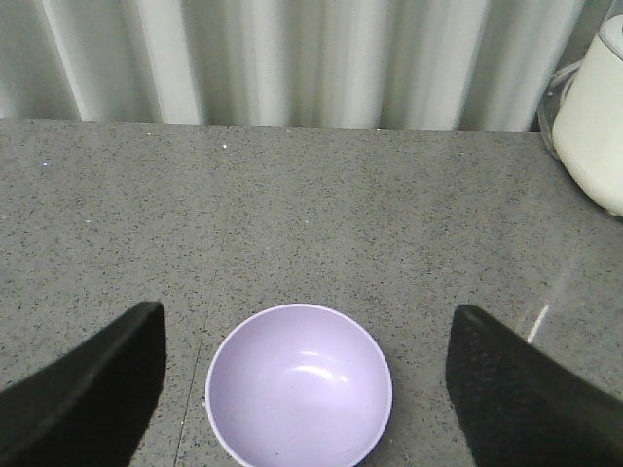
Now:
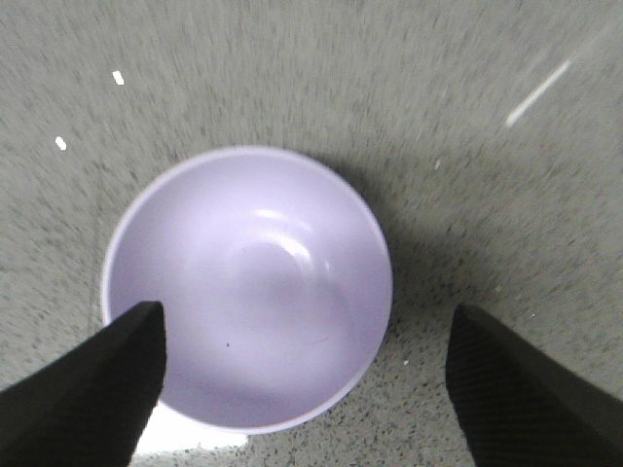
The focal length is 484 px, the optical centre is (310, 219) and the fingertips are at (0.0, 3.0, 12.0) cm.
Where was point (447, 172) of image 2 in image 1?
[435, 344]
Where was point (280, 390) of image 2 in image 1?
out of view
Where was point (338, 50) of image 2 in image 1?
[358, 266]
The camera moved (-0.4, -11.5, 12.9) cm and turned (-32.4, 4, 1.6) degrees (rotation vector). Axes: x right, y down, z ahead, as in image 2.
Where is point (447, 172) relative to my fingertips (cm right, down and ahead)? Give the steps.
Match in image 1: (435, 344)
Lens distortion: small
Corrected for the turn = (435, 344) rotated by (32.4, -4, -1.6) degrees = (400, 59)
Disparity in y = 59 - 172 = -113 px
Pixels from centre = 59 - 219 = -160 px
Depth = (focal length * move down - pixels from centre * move ahead) / disparity = (484 * (-11.5) - (-160) * 12.9) / (-113) = (-5566 - (-2064)) / (-113) = -3502 / (-113) = 31.0 cm
Right of the camera = (x - centre x) * depth / focal length = (447 - 310) * 31.0 / 484 = 8.8 cm
Down from the camera = (y - centre y) * depth / focal length = (172 - 219) * 31.0 / 484 = -3.0 cm
Offset = (right, down, depth) - fingertips = (8.8, -3.0, 31.0) - (0.0, 3.0, 12.0) = (8.8, -6.0, 19.0) cm
Between the fingers? no
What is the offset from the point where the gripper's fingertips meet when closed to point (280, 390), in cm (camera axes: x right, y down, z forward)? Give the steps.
Match in image 1: out of view, so can't triangulate
Depth: about 23.6 cm
Right of the camera = (x - centre x) * depth / focal length = (280 - 310) * 23.6 / 484 = -1.5 cm
Down from the camera = (y - centre y) * depth / focal length = (390 - 219) * 23.6 / 484 = 8.3 cm
Offset = (right, down, depth) - fingertips = (-1.5, 8.3, 23.6) - (0.0, 3.0, 12.0) = (-1.5, 5.3, 11.6) cm
Between the fingers? no
